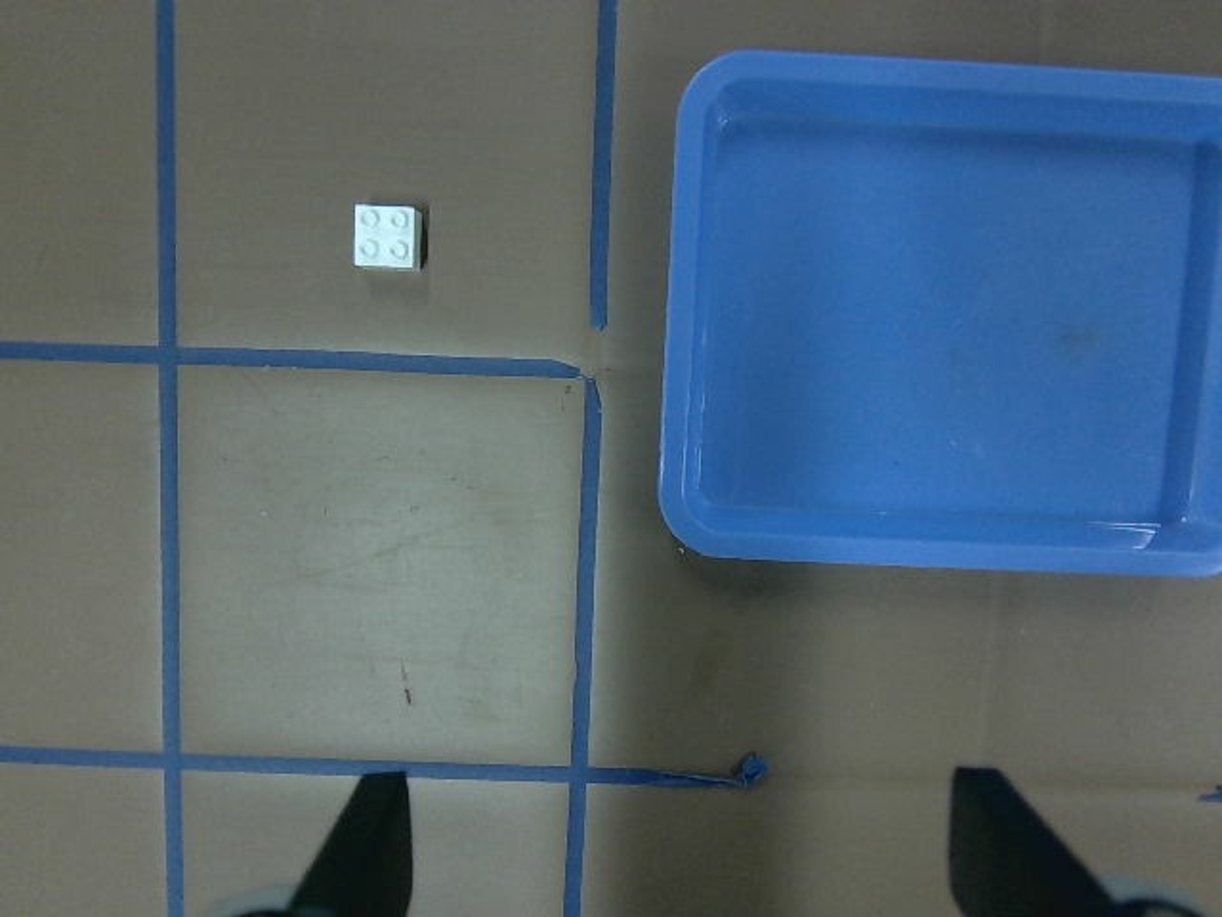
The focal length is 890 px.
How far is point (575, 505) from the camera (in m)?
0.51
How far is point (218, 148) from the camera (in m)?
0.49
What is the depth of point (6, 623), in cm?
51.5
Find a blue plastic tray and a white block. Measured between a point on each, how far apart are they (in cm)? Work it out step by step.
Blue plastic tray: pixel (944, 329), depth ≈ 50.2 cm
White block: pixel (388, 230), depth ≈ 47.6 cm
Gap in the image plane ≈ 31.2 cm
Depth gap = 50.2 - 47.6 = 2.6 cm
Straight-line distance = √(gap in the image plane² + depth gap²) = √(31.2² + 2.6²) = 31.3 cm
